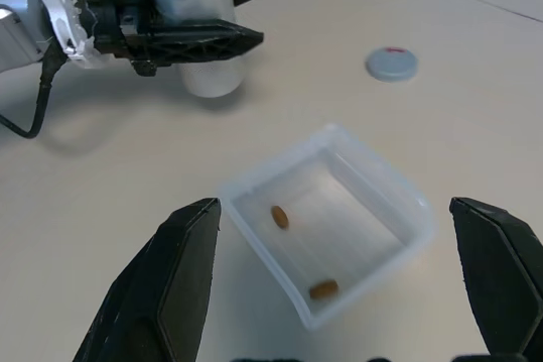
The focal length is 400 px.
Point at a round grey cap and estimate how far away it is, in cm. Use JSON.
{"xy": [391, 66], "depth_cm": 39.1}
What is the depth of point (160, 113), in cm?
38.3
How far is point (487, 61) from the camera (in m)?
0.39
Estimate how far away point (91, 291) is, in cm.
26.3
